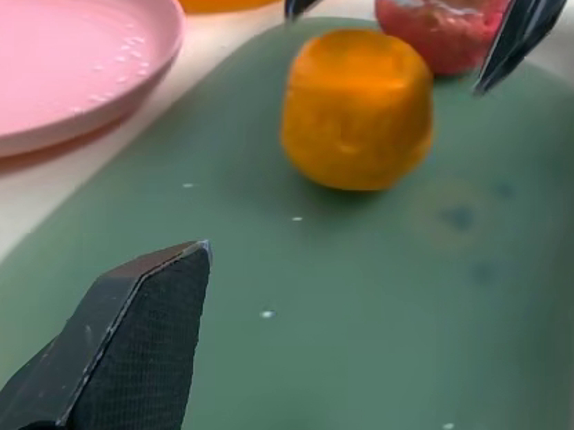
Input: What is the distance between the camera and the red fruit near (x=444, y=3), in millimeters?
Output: 272 millimeters.
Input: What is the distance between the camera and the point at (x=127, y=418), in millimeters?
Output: 70 millimeters.
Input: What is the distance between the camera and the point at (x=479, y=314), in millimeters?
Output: 197 millimeters.
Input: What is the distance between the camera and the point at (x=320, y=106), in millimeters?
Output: 210 millimeters.
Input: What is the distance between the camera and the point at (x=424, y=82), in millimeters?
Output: 219 millimeters.
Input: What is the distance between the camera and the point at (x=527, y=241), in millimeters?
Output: 222 millimeters.
